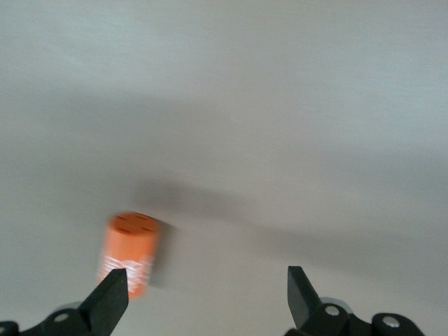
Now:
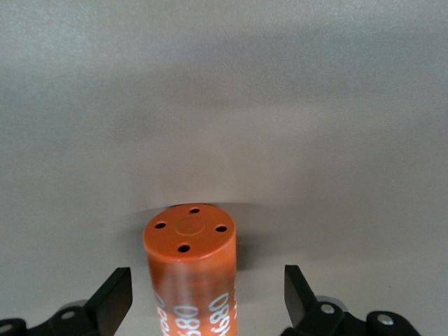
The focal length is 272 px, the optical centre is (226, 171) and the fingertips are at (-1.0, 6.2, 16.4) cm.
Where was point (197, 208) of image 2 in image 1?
[143, 217]
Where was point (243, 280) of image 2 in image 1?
[158, 271]
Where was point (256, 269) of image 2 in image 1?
[170, 268]
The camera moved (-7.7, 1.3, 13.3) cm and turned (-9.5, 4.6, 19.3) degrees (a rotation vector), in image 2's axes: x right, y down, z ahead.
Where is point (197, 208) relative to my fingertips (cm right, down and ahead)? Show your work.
In image 1: (143, 217)
Lens distortion: small
With the camera's turn undone = (143, 217) rotated by (9.5, -4.6, -19.3) degrees = (134, 201)
Disparity in x = 134 - 197 = -63 px
Pixels from centre = 134 - 226 = -92 px
Depth = (focal length × move right - pixels from centre × move ahead) / disparity = (272 × (-7.7) - (-92) × 13.3) / (-63) = (-2094.4 - (-1223.6)) / (-63) = -870.8 / (-63) = 13.8 cm
Right of the camera = (x - centre x) × depth / focal length = (197 - 226) × 13.8 / 272 = -1.5 cm
Down from the camera = (y - centre y) × depth / focal length = (208 - 171) × 13.8 / 272 = 1.9 cm
Offset = (right, down, depth) - fingertips = (-1.5, 1.9, 13.8) - (-1.0, 6.2, 16.4) = (-0.5, -4.3, -2.6) cm
Is that point where the fingertips would close? no
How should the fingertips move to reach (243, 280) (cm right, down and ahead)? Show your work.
In image 1: (158, 271)
Lens distortion: small
With the camera's turn undone = (158, 271) rotated by (9.5, -4.6, -19.3) degrees = (167, 244)
Disparity in x = 167 - 243 = -76 px
Pixels from centre = 167 - 226 = -59 px
Depth = (focal length × move right - pixels from centre × move ahead) / disparity = (272 × (-7.7) - (-59) × 13.3) / (-76) = (-2094.4 - (-784.7)) / (-76) = -1309.7 / (-76) = 17.2 cm
Right of the camera = (x - centre x) × depth / focal length = (243 - 226) × 17.2 / 272 = 1.1 cm
Down from the camera = (y - centre y) × depth / focal length = (280 - 171) × 17.2 / 272 = 6.9 cm
Offset = (right, down, depth) - fingertips = (1.1, 6.9, 17.2) - (-1.0, 6.2, 16.4) = (2.1, 0.7, 0.8) cm
Is that point where the fingertips would close? maybe
